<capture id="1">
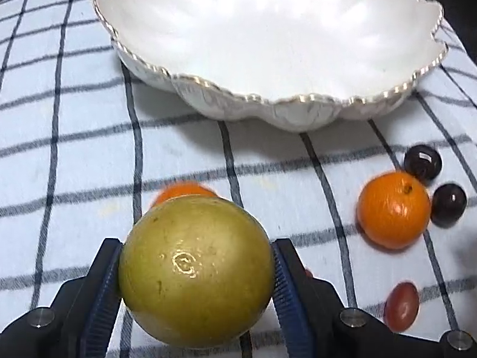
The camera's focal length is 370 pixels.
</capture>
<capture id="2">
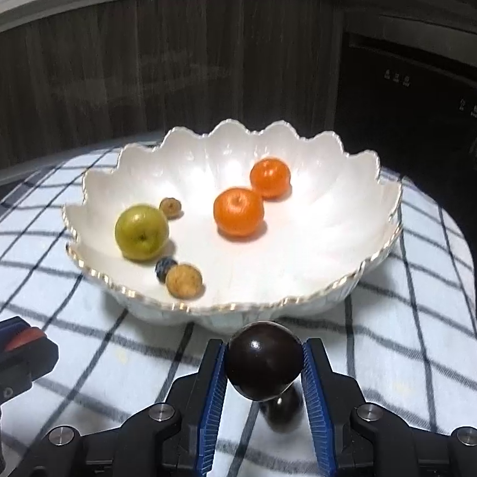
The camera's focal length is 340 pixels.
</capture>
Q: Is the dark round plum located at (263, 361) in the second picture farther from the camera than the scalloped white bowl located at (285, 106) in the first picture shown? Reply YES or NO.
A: NO
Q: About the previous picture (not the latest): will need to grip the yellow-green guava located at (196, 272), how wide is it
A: 0.042 metres
